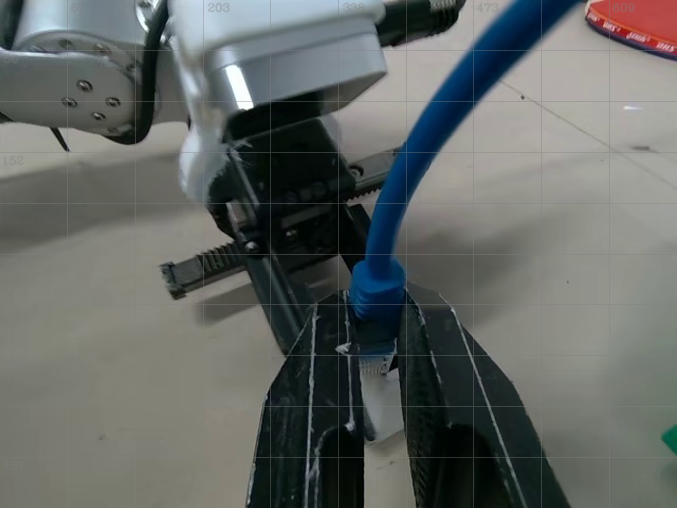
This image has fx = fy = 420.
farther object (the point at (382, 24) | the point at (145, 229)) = the point at (145, 229)
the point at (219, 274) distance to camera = 16.3 centimeters
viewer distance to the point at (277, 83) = 9.2 centimeters
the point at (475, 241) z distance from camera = 18.5 centimeters
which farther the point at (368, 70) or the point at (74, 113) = the point at (74, 113)
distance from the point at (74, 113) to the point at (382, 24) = 14.8 centimeters
